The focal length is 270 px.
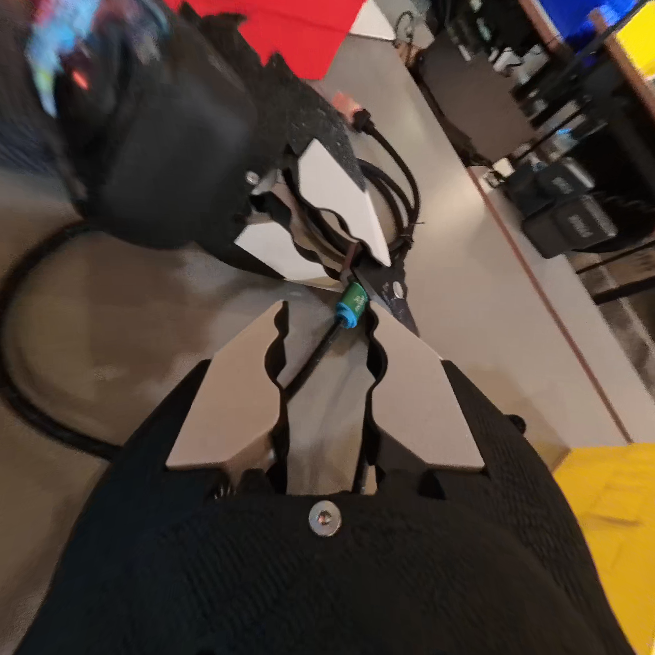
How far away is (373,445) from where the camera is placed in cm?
7.4

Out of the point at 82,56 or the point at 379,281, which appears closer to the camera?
the point at 82,56

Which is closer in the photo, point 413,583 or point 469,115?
point 413,583

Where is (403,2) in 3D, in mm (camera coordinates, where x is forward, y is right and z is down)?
(532, 146, -630)

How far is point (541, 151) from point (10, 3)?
4.135 m

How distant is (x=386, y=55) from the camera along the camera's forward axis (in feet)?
1.396

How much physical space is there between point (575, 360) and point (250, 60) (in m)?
0.509

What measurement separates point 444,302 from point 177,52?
296 millimetres

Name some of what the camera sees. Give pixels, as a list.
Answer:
- thin black cable (311, 358)

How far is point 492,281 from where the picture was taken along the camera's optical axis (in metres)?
0.361

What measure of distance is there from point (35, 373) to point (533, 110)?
308.5cm

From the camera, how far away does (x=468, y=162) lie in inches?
18.70

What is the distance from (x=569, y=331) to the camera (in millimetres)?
421

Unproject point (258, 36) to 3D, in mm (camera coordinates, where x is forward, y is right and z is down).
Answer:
(237, -60, -251)

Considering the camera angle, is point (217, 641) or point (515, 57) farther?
point (515, 57)

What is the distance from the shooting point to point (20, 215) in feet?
0.489

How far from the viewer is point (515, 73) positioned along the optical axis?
1.744 m

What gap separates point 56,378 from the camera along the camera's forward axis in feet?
0.444
